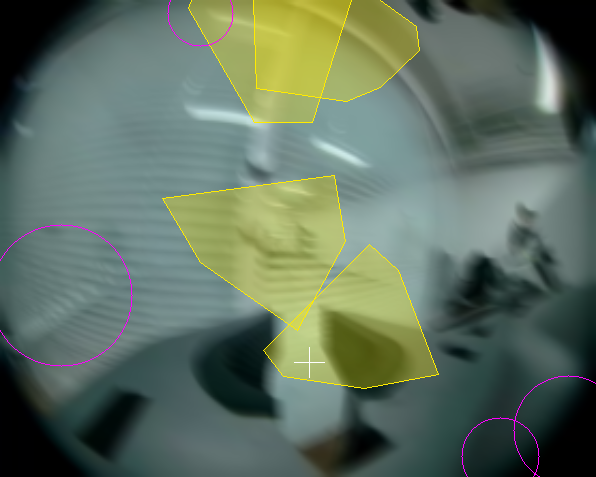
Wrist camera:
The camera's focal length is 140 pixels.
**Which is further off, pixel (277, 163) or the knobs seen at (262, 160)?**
pixel (277, 163)

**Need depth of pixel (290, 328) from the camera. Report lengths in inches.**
10.9

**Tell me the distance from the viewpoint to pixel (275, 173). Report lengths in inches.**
10.1

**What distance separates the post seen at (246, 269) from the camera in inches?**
8.4

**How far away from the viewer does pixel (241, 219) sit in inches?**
8.0

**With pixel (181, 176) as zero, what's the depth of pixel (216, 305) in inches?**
1.5

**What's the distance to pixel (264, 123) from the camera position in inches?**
7.9

